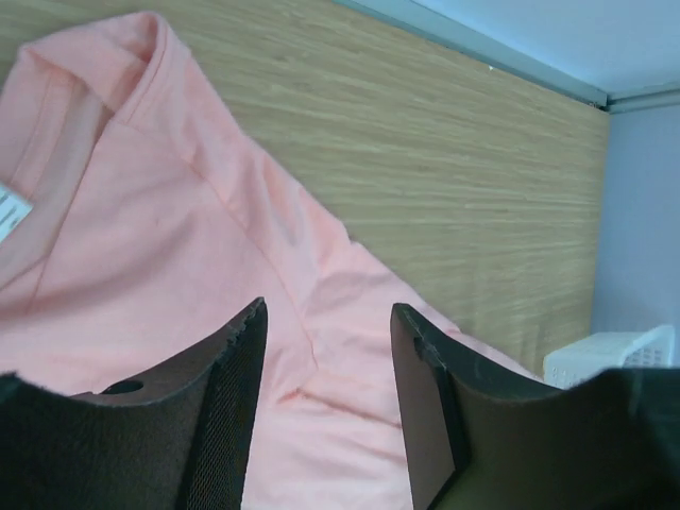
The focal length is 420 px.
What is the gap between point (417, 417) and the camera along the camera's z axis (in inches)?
4.04

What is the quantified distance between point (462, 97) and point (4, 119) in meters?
0.380

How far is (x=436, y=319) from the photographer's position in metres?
0.438

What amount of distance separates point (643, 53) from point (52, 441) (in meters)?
0.657

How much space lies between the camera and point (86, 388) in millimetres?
245

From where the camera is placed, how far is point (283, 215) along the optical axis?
0.314 meters

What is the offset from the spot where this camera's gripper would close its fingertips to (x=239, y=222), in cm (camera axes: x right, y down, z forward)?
(-6.8, -4.3, 14.3)

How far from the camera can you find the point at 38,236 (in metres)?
0.223

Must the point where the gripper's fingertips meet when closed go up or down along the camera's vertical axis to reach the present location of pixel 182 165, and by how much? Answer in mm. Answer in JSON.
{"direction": "up", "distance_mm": 77}

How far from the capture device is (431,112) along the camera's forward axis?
402 mm

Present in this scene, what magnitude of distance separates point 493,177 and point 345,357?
0.889 feet

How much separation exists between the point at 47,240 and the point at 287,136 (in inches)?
6.58

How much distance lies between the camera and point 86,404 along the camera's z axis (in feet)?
0.138

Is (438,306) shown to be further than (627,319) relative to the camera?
No

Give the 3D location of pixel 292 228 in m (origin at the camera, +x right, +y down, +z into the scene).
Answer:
(-0.037, -0.022, 0.319)

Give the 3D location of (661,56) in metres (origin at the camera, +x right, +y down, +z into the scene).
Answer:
(0.395, -0.247, 0.510)

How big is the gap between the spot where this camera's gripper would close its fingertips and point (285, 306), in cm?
17.9

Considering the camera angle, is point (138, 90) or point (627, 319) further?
point (627, 319)

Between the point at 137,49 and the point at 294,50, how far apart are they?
0.110 metres

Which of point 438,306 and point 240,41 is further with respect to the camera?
point 438,306

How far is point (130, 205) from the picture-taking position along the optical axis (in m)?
0.249

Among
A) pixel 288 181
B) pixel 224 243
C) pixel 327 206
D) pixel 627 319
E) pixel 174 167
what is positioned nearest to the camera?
pixel 174 167

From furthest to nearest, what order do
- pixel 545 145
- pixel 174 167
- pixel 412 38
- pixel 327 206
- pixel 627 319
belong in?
pixel 627 319 > pixel 545 145 > pixel 412 38 > pixel 327 206 > pixel 174 167

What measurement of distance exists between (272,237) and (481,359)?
0.236 meters

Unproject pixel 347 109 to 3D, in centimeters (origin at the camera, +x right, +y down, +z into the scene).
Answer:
(0.6, -12.0, 34.0)

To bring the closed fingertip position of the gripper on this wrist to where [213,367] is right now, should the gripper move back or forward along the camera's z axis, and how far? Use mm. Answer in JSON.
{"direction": "back", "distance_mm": 63}

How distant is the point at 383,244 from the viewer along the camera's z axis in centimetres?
38.1
